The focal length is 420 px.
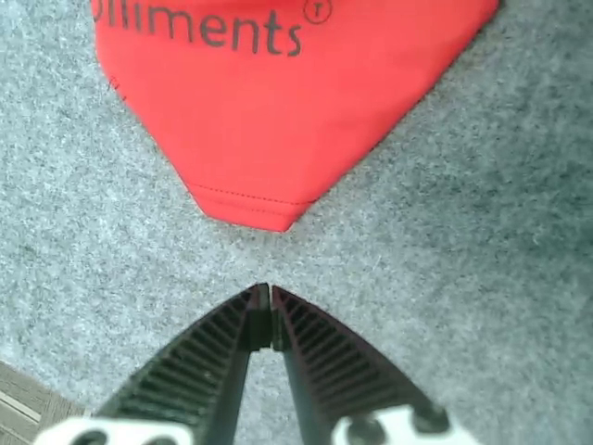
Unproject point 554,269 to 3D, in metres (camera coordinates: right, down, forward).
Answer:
(0.111, 0.020, 0.179)

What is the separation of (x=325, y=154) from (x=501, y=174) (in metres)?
0.075

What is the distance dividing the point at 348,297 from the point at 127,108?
14.8 centimetres

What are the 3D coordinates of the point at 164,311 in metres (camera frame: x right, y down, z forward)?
(-0.071, 0.048, 0.228)

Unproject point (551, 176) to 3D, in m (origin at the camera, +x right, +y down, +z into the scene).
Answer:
(0.107, -0.019, 0.175)

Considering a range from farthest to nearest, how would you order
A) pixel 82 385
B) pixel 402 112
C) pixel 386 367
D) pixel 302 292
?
1. pixel 82 385
2. pixel 302 292
3. pixel 402 112
4. pixel 386 367

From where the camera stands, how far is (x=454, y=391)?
0.195 meters

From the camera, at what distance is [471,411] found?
0.193 m

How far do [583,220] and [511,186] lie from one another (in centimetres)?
3.1

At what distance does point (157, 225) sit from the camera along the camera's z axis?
0.222 metres

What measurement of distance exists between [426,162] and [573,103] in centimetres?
6.0

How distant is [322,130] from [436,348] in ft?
0.370

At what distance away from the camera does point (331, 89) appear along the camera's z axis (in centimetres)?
17.5

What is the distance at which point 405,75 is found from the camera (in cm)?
16.8

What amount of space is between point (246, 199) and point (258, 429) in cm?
12.4

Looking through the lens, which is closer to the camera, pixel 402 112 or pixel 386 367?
pixel 386 367

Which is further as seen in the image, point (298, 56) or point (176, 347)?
point (298, 56)

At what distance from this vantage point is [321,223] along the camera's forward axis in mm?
200

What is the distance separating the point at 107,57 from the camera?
191mm

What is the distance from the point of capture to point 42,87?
0.227 m

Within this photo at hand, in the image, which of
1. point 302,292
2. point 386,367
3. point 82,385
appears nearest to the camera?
point 386,367

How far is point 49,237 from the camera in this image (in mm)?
239

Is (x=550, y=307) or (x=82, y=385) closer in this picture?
(x=550, y=307)
